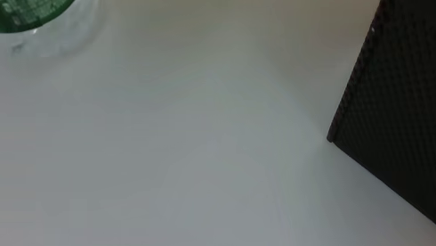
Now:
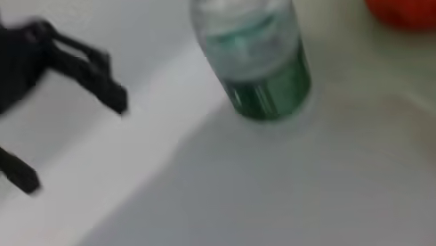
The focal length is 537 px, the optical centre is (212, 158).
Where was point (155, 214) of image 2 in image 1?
out of view
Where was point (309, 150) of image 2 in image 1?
[101, 74]
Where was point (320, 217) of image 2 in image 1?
[131, 179]
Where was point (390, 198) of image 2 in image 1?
[231, 135]
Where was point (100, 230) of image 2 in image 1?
out of view
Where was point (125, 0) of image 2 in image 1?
out of view
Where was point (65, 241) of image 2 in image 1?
out of view
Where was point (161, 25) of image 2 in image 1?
out of view
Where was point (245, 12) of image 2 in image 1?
out of view
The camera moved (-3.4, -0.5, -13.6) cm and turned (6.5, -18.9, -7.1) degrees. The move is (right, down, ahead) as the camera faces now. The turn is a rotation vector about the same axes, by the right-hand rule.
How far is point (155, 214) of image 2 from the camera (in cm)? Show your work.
In image 1: out of view, so can't triangulate
Depth ≈ 39.1 cm
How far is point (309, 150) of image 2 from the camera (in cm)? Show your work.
In image 1: (101, 74)
Lens distortion: small
With the camera's turn undone = (101, 74) rotated by (-6.5, 18.9, 7.1) degrees = (287, 135)
Shift in x = 287 − 309 = -22 px
Pixels from centre = 287 − 212 = 75 px
Depth = (focal length × move right − pixels from centre × move ahead) ÷ shift = (537 × (-3.4) − 75 × (-13.6)) ÷ (-22) = (-1825.8 − (-1020)) ÷ (-22) = -805.8 ÷ (-22) = 36.6 cm
